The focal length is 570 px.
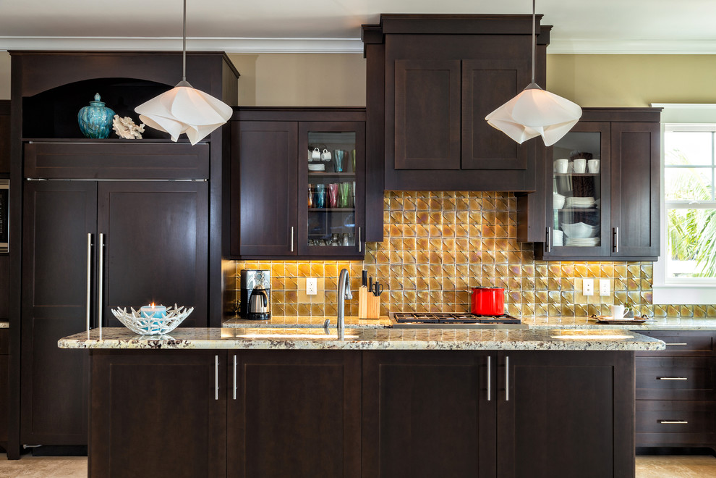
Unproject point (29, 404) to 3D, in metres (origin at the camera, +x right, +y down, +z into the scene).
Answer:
(-2.13, 1.07, 3.67)

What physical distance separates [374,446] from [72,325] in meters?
2.43

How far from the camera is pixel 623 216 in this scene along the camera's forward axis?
12.9 ft

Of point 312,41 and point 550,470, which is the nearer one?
point 550,470

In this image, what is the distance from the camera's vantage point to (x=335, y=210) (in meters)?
3.92

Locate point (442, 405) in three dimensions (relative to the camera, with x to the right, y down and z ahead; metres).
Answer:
(0.34, 0.66, 2.24)

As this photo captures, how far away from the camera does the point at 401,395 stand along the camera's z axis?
224 centimetres

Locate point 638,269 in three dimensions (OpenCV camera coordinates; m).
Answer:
(2.09, 0.22, 4.22)

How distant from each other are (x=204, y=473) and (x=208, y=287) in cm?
160

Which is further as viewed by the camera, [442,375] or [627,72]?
[627,72]

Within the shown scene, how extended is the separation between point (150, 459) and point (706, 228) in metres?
4.10

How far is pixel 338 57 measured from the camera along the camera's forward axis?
423 centimetres

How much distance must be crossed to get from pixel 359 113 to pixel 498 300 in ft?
5.39

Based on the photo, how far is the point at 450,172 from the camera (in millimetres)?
3715

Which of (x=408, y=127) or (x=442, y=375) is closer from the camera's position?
(x=442, y=375)

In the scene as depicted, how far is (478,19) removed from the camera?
3.68 m

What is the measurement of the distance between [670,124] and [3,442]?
5174 millimetres

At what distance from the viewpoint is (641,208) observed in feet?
12.9

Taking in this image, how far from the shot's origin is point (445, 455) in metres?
2.23

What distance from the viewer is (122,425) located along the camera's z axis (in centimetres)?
225

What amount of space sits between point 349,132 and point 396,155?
0.43m
